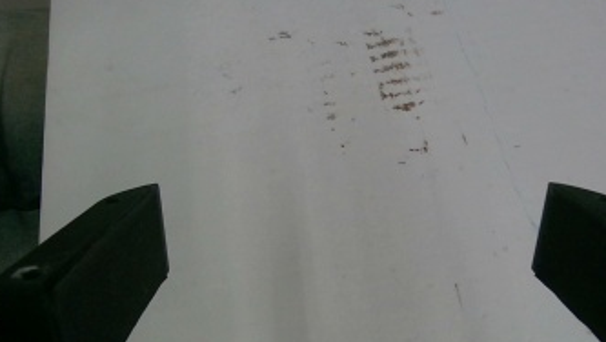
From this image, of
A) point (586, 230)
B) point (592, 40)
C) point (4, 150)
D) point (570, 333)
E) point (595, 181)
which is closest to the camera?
point (586, 230)

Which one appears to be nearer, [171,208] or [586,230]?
[586,230]

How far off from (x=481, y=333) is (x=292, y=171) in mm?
150

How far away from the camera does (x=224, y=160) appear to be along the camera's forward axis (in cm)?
25.5

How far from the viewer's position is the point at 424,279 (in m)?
0.24

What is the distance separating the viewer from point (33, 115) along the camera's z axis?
399 mm

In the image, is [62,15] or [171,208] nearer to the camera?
[171,208]

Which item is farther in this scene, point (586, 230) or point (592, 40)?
point (592, 40)

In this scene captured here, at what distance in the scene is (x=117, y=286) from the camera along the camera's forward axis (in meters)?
0.07

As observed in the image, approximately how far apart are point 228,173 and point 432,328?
155 mm

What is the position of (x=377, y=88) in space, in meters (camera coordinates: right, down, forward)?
(0.054, -0.060, 0.284)

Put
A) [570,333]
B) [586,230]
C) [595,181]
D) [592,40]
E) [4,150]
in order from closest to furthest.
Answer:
[586,230], [570,333], [595,181], [592,40], [4,150]

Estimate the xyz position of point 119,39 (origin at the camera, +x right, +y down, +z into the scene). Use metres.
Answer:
(-0.128, -0.092, 0.280)

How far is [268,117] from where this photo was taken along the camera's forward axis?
0.27 metres

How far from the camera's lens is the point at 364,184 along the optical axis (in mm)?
257

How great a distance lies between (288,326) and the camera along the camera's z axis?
0.730 feet

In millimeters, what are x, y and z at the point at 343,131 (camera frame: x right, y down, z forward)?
(27, -27, 269)

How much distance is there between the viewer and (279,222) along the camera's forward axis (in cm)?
24.4

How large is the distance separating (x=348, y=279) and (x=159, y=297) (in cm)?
10.8

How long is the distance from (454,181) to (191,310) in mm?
183

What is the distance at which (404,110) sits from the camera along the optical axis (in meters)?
0.28

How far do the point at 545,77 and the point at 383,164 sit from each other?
15.6cm

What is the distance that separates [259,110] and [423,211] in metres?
0.13
